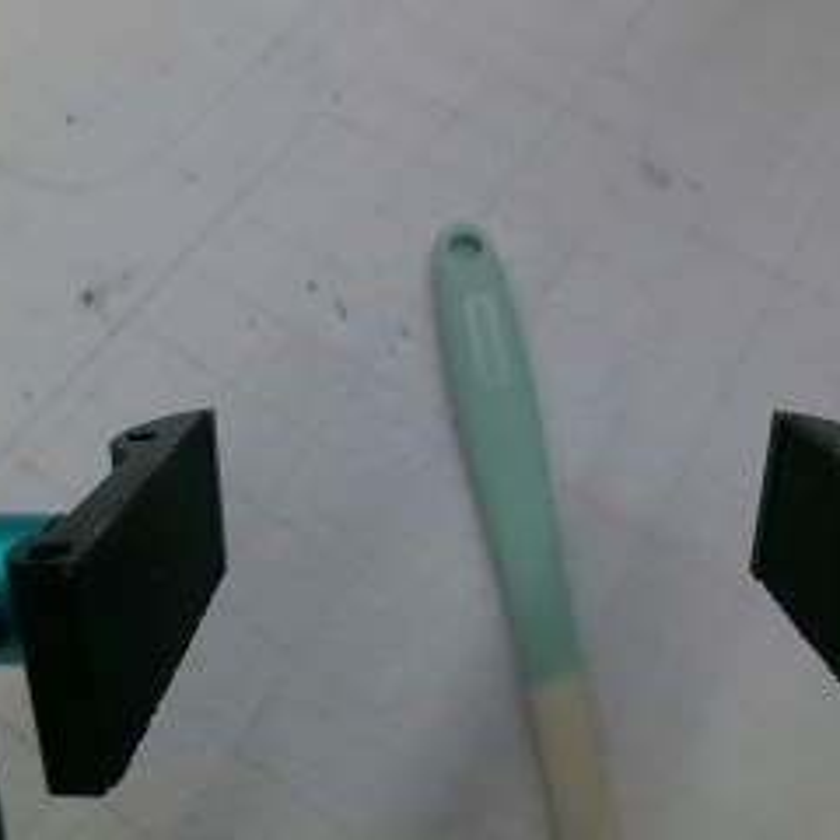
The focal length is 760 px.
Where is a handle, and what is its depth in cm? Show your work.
Position in the image: (498, 400)
Opposite edges: (486, 542), (558, 526)
Apparent size = sqrt((558 - 486)^2 + (542 - 526)^2) = 74 px
Physical size ≈ 1.5 cm
Distance from the camera = focal length * physical size / apparent size = 760 * 1.5 / 74 = 15.4 cm
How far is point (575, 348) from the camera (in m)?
0.18
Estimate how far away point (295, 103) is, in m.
0.21
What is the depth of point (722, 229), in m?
0.19
